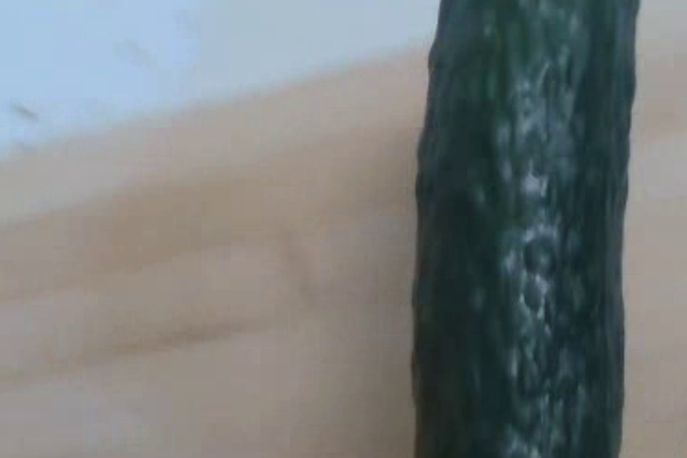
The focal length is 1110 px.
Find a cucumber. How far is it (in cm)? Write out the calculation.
Location: (527, 133)
Opposite edges: (414, 317), (622, 322)
Size in the image = √((622 - 414)² + (322 - 317)²) = 208 px
Real size ≈ 3.3 cm
Distance = focal length × real size / size in the image = 1110 × 3.3 / 208 = 17.6 cm
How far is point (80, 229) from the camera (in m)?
0.32
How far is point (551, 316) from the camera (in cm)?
16.9
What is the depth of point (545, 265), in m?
0.17
